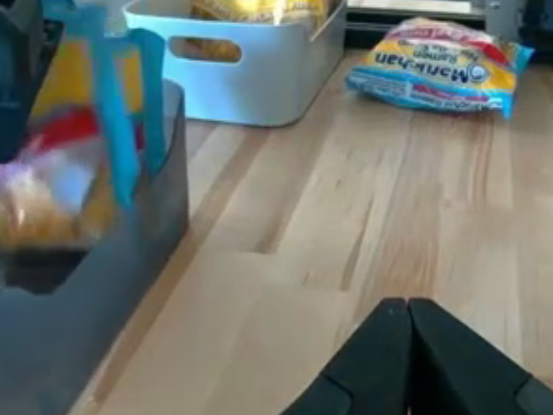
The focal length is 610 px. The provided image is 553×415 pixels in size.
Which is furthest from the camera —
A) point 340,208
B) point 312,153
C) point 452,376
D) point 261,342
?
point 312,153

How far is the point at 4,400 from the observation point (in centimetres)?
25.3

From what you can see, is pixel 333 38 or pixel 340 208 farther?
pixel 333 38

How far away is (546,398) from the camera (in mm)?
65

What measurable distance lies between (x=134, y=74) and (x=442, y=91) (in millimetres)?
273

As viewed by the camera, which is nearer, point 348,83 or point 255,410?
point 255,410

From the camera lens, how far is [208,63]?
455 mm

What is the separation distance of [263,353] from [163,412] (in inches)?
2.01

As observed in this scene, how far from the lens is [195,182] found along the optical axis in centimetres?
42.1

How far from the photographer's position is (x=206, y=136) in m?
0.473

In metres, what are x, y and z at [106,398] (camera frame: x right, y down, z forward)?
(-0.073, 0.083, 0.275)

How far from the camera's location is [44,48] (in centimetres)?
21.8

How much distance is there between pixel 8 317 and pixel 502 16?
537mm

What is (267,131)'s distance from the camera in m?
0.477

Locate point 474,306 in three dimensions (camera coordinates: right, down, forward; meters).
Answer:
(0.101, 0.051, 0.301)

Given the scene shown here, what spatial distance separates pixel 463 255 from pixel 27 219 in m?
0.219

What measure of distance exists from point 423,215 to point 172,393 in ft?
0.599

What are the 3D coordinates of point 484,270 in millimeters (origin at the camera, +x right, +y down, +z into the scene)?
(114, 35, 322)

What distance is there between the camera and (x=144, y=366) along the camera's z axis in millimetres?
287

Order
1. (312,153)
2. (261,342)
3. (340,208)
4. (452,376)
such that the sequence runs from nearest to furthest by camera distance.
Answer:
(452,376) < (261,342) < (340,208) < (312,153)

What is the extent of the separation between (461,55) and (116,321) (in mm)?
334

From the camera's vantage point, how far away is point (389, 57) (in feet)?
1.614

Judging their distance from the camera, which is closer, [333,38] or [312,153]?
[312,153]
